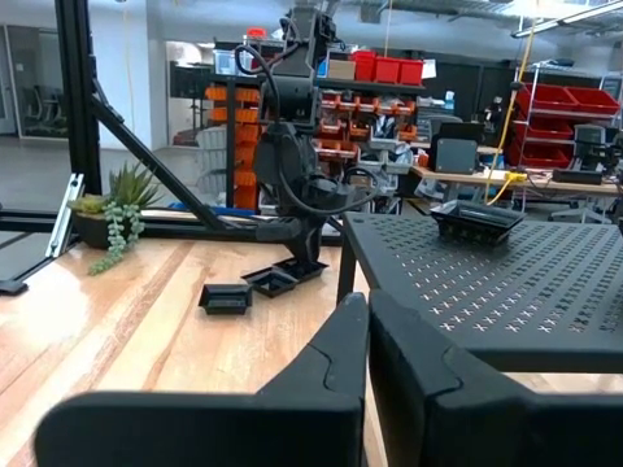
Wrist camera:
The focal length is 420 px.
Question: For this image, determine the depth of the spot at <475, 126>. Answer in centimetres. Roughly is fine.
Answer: 233 cm from the camera.

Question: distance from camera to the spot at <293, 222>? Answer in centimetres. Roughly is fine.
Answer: Its depth is about 57 cm.

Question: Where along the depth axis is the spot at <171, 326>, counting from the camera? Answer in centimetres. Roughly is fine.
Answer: It's 47 cm away.

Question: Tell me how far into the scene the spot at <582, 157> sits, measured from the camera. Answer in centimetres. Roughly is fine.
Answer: 341 cm from the camera.

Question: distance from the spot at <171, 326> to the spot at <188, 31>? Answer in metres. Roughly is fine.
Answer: Close to 4.39 m.

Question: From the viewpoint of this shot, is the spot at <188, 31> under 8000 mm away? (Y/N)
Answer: Y.

